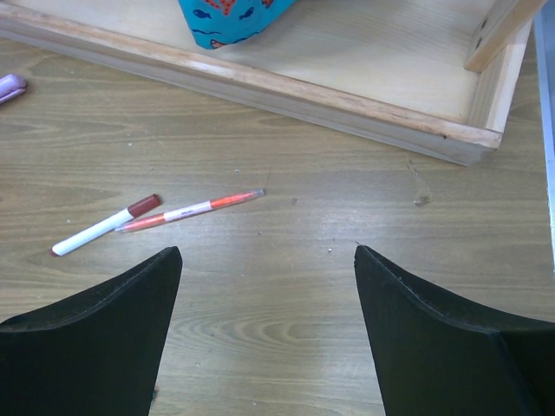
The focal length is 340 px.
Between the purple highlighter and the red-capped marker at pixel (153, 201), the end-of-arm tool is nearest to the red-capped marker.
